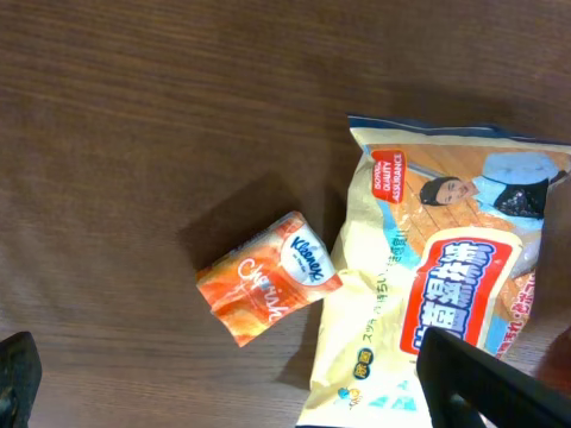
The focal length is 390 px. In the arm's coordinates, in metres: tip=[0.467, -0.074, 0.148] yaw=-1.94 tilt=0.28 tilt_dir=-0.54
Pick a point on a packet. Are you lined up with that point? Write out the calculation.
Packet: at (438, 244)
Spot straight below the gripper: (218, 223)
Offset right in the image ≈ 0.123 m
Offset up in the image ≈ -0.004 m
Image right, in the arm's axes = (cos(yaw), sin(yaw)) = (cos(-1.94), sin(-1.94)) = (-0.361, -0.933)
Image up, in the arm's axes = (-sin(yaw), cos(yaw)) = (0.933, -0.361)
Move = offset right · image right + offset up · image up = 0.123 · (-0.361, -0.933) + (-0.004) · (0.933, -0.361) = (-0.048, -0.113) m
Goal = tip + move = (0.467, -0.074) + (-0.048, -0.113) = (0.419, -0.187) m
Distance to move = √((-0.048)² + (-0.113)²) = 0.123 m
Lined up (within 0.02 m)? 0.123 ≥ 0.02, so no
